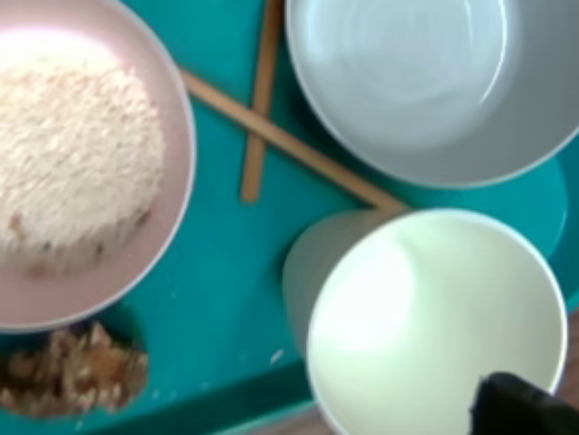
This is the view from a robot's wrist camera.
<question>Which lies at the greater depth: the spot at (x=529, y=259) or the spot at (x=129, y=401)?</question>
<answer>the spot at (x=129, y=401)</answer>
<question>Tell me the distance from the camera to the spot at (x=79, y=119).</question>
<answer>9.2 inches</answer>
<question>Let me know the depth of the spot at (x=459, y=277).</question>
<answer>8.8 inches</answer>
